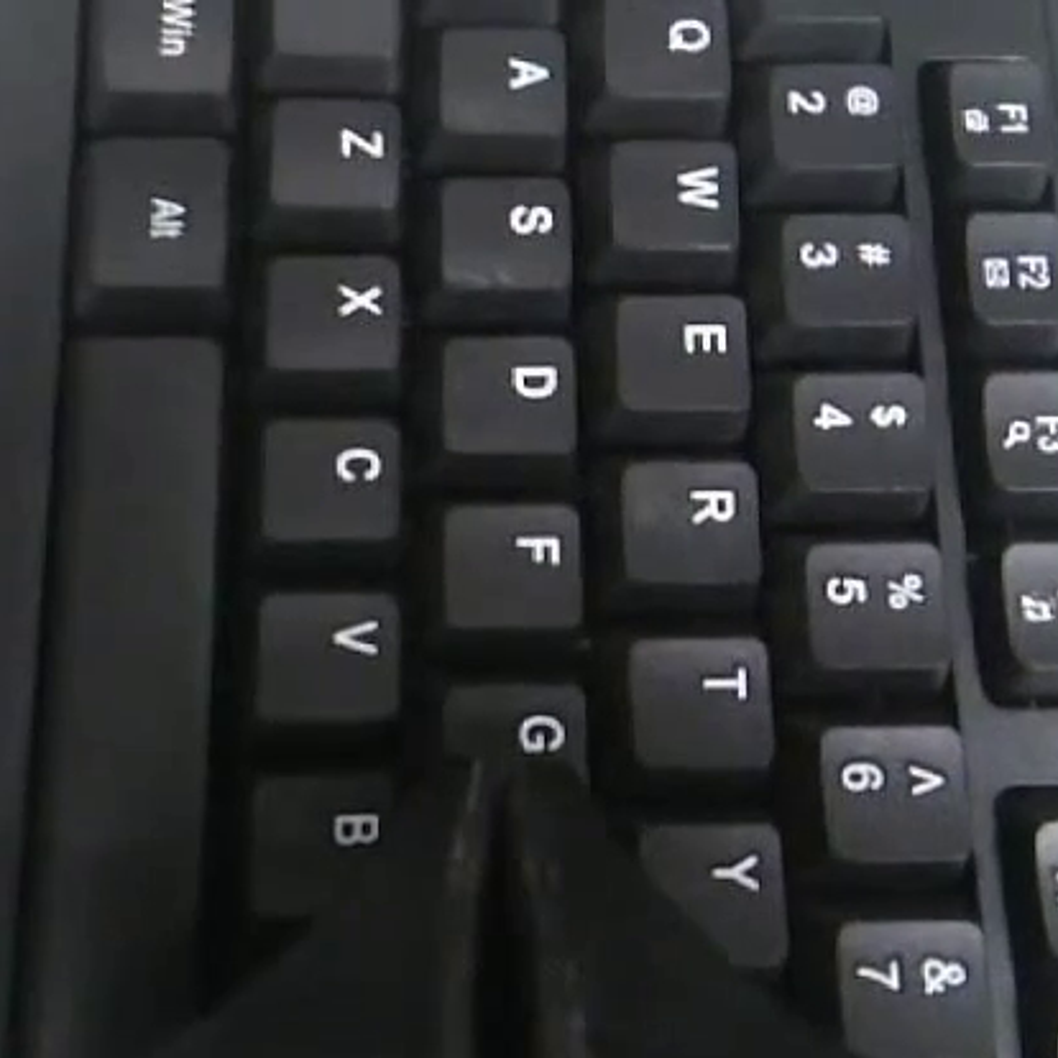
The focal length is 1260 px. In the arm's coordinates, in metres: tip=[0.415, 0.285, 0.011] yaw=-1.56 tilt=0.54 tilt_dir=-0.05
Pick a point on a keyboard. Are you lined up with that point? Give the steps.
Keyboard: at (640, 394)
Spot straight below the gripper: (494, 911)
Offset right in the image ≈ 0.016 m
Offset up in the image ≈ 0.054 m
Image right, in the arm's axes = (cos(yaw), sin(yaw)) = (cos(-1.56), sin(-1.56)) = (0.011, -1.000)
Image up, in the arm's axes = (-sin(yaw), cos(yaw)) = (1.000, 0.011)
Move = offset right × image right + offset up × image up = 0.016 × (0.011, -1.000) + 0.054 × (1.000, 0.011) = (0.054, -0.015) m
New position = tip + move = (0.415, 0.285) + (0.054, -0.015) = (0.469, 0.270) m
Length of the move = √(0.054² + (-0.015)²) = 0.056 m
Lined up (within 0.02 m)? 0.056 ≥ 0.02, so no
